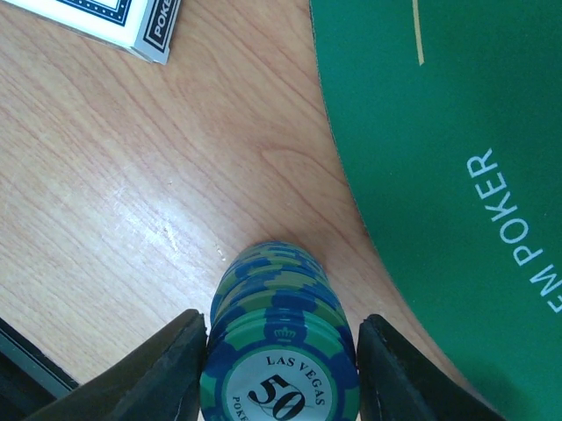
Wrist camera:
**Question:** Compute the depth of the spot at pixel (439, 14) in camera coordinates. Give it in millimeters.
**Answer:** 118 millimeters

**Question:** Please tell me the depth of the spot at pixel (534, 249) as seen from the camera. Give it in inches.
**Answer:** 5.1 inches

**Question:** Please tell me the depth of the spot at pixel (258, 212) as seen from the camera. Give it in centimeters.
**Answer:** 13.2 centimeters

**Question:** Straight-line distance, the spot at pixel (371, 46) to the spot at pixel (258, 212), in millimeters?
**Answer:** 72 millimeters

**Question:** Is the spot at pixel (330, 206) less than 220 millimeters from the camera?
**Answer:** yes

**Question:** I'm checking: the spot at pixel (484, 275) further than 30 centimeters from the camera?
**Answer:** no

